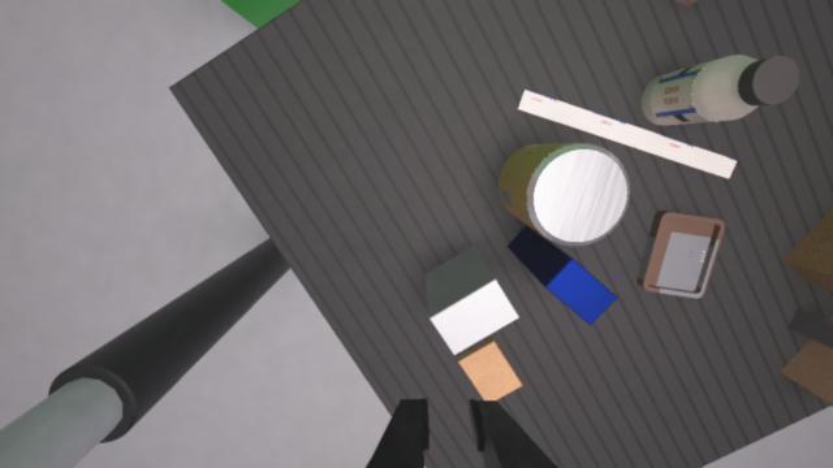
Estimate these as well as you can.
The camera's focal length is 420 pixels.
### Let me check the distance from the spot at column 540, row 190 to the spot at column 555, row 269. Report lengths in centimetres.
5.8 cm

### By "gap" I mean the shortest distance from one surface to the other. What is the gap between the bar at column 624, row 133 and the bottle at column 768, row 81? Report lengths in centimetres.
0.9 cm

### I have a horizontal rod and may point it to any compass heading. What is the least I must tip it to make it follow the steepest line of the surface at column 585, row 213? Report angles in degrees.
0°

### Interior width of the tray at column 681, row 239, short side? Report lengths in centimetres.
5.4 cm

